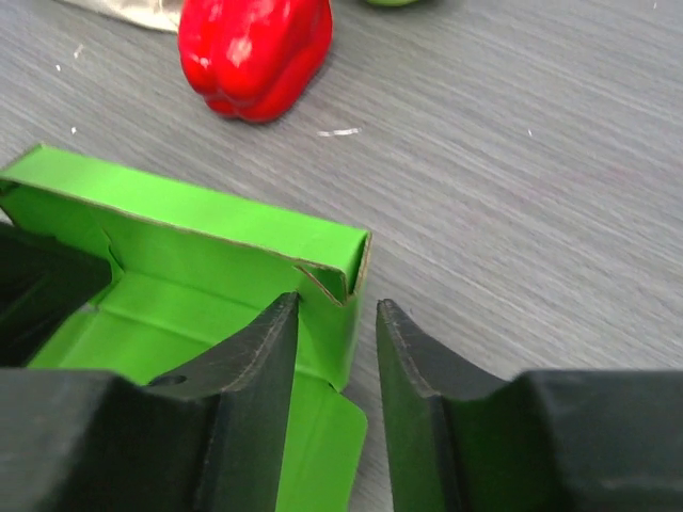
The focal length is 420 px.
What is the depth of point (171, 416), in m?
0.047
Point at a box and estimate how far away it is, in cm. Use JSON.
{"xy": [200, 258], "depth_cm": 17.0}
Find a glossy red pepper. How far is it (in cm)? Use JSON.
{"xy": [252, 53], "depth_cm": 20.5}
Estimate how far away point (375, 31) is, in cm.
27.8
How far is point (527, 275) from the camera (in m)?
0.210
